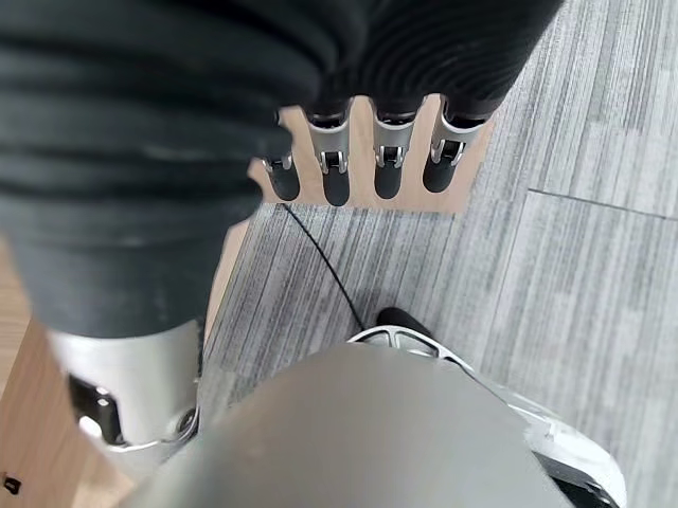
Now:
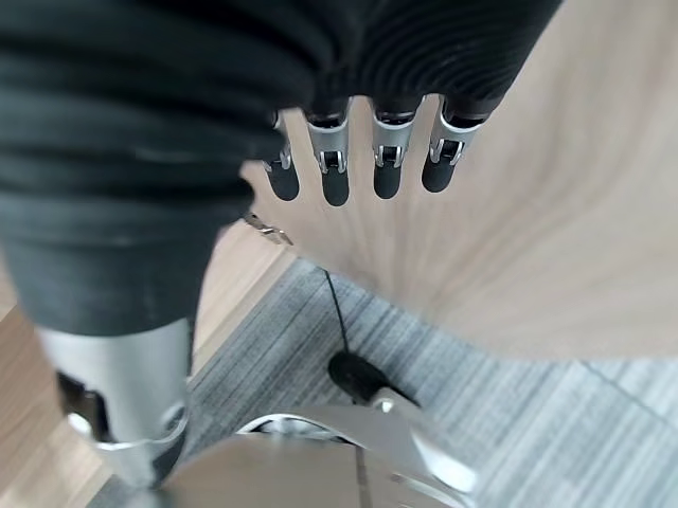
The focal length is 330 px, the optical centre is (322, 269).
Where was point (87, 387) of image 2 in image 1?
on the gripper
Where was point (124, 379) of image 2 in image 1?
on the gripper
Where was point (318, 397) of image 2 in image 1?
[319, 317]
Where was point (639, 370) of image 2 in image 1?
[587, 179]
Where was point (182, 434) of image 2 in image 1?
on the gripper
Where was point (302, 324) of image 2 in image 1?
[282, 262]
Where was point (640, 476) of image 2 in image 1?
[625, 268]
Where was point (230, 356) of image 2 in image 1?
[229, 315]
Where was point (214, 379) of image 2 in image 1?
[223, 340]
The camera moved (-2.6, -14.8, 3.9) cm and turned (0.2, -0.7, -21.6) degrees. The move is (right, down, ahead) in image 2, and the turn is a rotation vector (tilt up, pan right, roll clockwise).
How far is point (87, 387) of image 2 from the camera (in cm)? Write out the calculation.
Match in image 1: it moves with the camera, so can't triangulate
Depth by eye ≈ 6.7 cm
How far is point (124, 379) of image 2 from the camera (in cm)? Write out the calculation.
Match in image 1: it moves with the camera, so can't triangulate
Depth by eye ≈ 6.8 cm
